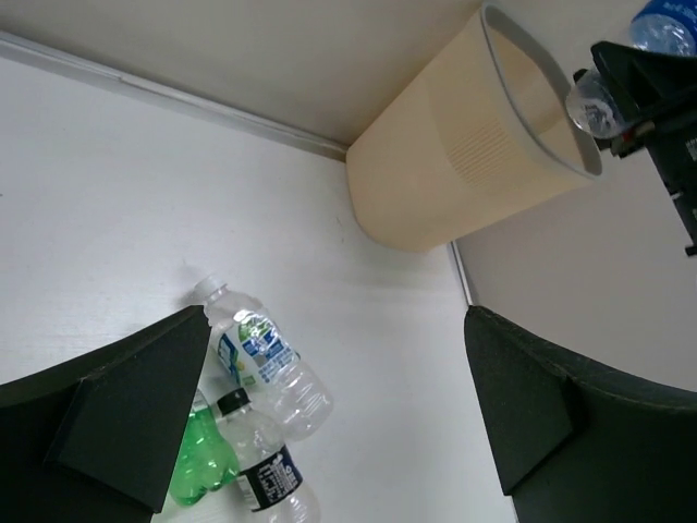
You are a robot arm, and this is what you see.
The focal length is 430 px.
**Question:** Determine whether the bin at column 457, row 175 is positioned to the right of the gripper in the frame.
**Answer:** Yes.

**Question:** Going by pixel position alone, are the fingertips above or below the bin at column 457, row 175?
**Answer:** Below.

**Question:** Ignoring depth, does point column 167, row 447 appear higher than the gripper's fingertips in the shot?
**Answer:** No.

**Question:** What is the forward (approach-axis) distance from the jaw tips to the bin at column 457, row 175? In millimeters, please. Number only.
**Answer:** 357

